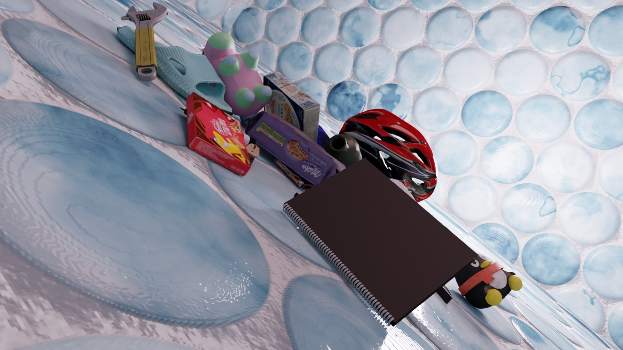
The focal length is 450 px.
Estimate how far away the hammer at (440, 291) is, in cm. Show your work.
Opposite edges: (297, 193), (449, 301)
Physical span across the view ≈ 30.9 cm
Apparent span = √((449 − 297)² + (301 − 193)²) = 186 px
Distance from the camera = focal length × physical span / apparent span = 450 × 30.9 / 186 = 74.8 cm
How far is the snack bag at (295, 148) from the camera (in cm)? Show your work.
Opposite edges: (252, 115), (328, 177)
Physical span across the view ≈ 17.6 cm
Apparent span = √((328 − 252)² + (177 − 115)²) = 98 px
Distance from the camera = focal length × physical span / apparent span = 450 × 17.6 / 98 = 80.8 cm
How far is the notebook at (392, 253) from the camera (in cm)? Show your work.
Opposite edges: (327, 178), (435, 292)
Physical span across the view ≈ 20.1 cm
Apparent span = √((435 − 327)² + (292 − 178)²) = 157 px
Distance from the camera = focal length × physical span / apparent span = 450 × 20.1 / 157 = 57.6 cm
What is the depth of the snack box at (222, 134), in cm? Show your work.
Opposite edges: (191, 93), (244, 175)
Physical span across the view ≈ 13.9 cm
Apparent span = √((244 − 191)² + (175 − 93)²) = 98 px
Distance from the camera = focal length × physical span / apparent span = 450 × 13.9 / 98 = 63.8 cm
